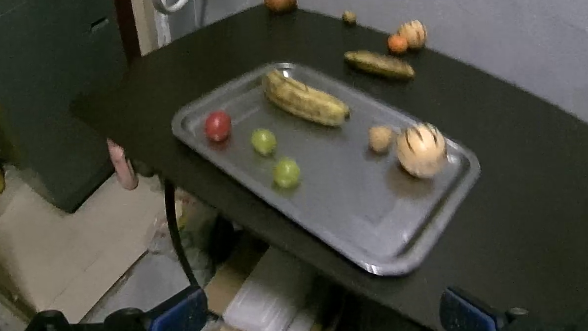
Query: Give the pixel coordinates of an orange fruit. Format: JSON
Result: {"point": [397, 43]}
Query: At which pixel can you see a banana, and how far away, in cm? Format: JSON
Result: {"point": [305, 98], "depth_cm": 40.3}
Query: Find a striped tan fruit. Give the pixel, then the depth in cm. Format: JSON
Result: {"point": [421, 150], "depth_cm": 34.0}
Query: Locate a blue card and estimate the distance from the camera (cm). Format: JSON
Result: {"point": null, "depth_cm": null}
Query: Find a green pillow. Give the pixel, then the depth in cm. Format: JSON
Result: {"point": null, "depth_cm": null}
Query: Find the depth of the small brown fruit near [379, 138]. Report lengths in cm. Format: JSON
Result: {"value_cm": 38.2}
